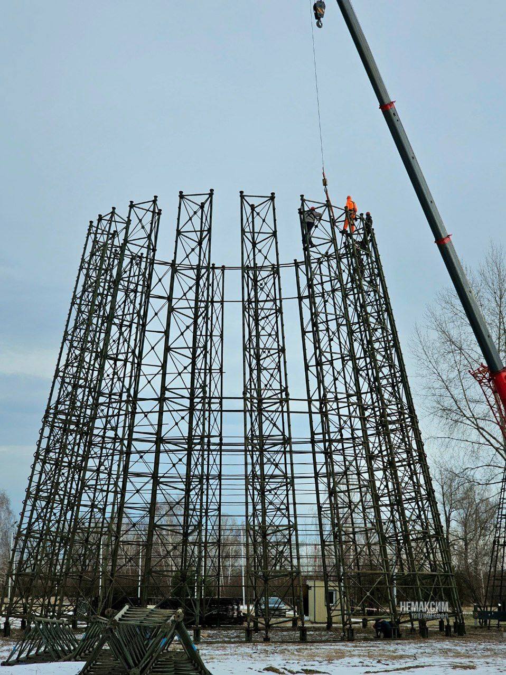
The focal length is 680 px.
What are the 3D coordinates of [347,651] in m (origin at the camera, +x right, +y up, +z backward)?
(2.56, -8.49, -18.41)

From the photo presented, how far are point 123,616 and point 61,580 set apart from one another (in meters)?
12.4

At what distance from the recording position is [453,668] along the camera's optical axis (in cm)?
1425

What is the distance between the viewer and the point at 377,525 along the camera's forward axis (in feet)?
75.0

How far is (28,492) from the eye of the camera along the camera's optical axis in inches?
1003

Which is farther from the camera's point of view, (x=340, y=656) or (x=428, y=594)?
(x=428, y=594)

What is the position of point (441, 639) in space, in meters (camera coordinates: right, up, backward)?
(5.89, -9.45, -21.28)

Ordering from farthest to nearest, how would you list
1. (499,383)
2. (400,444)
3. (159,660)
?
(400,444)
(499,383)
(159,660)

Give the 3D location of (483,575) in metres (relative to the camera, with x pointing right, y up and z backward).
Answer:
(15.39, -15.92, -45.56)

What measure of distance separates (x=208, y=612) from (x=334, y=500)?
24.8ft

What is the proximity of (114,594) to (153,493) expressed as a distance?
12799 mm

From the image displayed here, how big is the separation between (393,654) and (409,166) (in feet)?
42.1

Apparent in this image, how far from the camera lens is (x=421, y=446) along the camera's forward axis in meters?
25.2

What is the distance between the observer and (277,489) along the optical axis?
2533 cm

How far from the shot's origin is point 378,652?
1812 centimetres

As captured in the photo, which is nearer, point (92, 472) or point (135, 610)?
point (135, 610)

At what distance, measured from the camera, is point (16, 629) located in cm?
2442

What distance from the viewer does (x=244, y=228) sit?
28.8 metres

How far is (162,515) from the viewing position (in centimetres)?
2275

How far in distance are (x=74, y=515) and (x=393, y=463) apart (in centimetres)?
1250

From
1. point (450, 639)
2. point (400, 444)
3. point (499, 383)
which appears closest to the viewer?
point (499, 383)

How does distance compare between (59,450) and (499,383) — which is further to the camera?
(59,450)

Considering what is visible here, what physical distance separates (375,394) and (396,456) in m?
2.59
